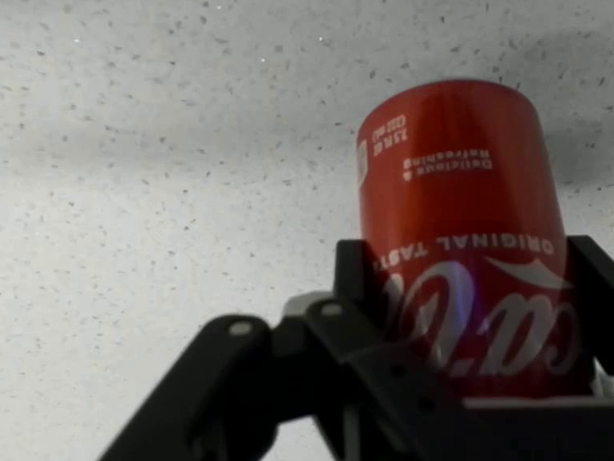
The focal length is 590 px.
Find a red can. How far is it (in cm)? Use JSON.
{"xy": [452, 196], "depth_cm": 14.6}
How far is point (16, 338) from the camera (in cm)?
33.6
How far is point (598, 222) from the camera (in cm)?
25.7
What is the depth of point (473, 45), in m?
0.203
